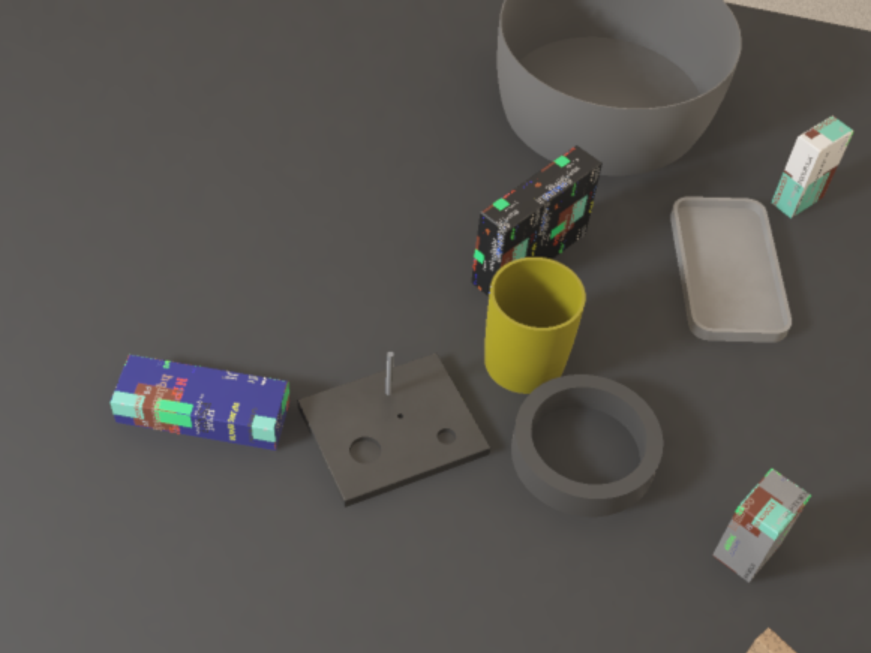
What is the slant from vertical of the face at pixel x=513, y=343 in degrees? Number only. 1
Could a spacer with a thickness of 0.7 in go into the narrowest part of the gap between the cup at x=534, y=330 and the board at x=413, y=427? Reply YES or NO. YES
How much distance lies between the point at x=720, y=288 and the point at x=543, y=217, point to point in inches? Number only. 5.9
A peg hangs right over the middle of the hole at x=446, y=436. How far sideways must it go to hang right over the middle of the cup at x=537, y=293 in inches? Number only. 3.6
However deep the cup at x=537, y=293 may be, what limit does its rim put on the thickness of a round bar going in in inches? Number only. 2.3
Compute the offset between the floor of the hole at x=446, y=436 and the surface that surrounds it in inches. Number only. 0.2
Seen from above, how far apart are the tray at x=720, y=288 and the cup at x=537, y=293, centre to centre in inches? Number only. 7.1
